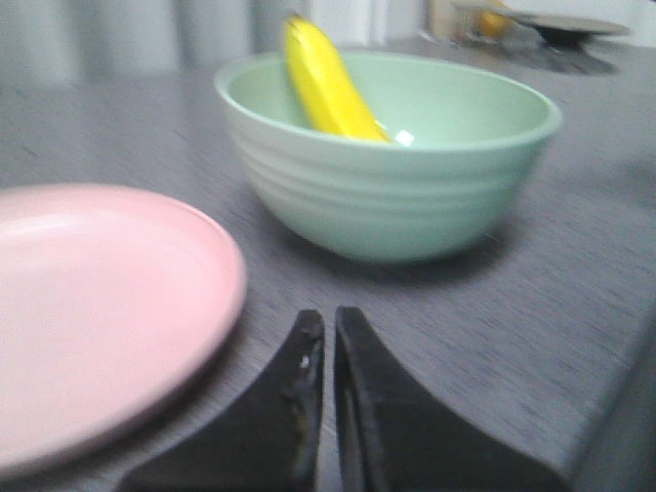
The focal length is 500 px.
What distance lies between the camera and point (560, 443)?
211mm

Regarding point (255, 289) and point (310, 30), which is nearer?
point (255, 289)

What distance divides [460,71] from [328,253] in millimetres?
164

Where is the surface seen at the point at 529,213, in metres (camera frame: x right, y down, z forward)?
(0.158, -0.009, 0.399)

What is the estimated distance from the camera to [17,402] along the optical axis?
0.203m

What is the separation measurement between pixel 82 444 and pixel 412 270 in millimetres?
195

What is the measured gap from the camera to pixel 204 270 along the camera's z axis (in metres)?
0.273

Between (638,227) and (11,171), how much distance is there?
0.479 meters

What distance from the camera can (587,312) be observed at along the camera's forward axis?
11.35 inches

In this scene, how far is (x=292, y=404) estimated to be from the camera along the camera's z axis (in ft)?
0.237

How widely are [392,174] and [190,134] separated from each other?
305 mm

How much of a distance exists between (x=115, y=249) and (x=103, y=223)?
0.028 meters

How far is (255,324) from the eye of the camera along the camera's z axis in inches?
10.03

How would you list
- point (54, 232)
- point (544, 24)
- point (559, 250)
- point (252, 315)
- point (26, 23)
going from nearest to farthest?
point (252, 315), point (54, 232), point (559, 250), point (26, 23), point (544, 24)

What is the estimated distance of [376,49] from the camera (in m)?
0.942

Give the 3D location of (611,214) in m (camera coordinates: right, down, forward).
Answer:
(0.231, -0.009, 0.416)

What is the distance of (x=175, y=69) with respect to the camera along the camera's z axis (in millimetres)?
678

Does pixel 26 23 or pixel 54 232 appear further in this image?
pixel 26 23

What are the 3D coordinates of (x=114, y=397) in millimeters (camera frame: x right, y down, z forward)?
(-87, 70, 207)

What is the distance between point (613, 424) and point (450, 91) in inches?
9.38

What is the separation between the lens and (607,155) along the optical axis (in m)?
0.540

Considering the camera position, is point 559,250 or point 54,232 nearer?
point 54,232

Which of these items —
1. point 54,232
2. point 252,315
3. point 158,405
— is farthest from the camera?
point 54,232
